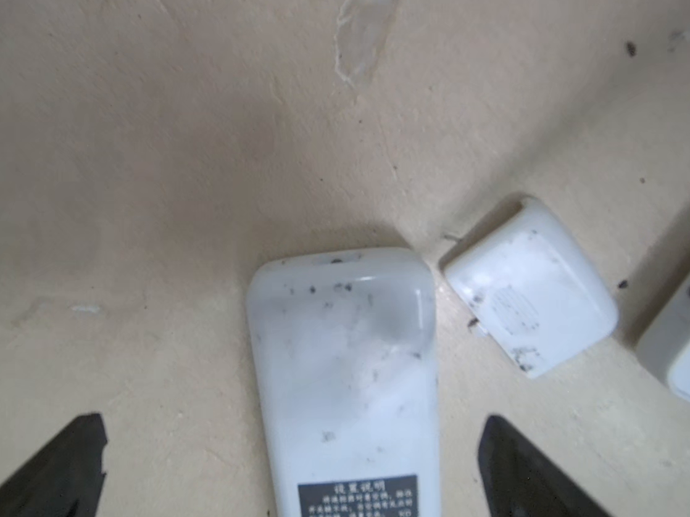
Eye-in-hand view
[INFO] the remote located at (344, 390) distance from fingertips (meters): 0.033
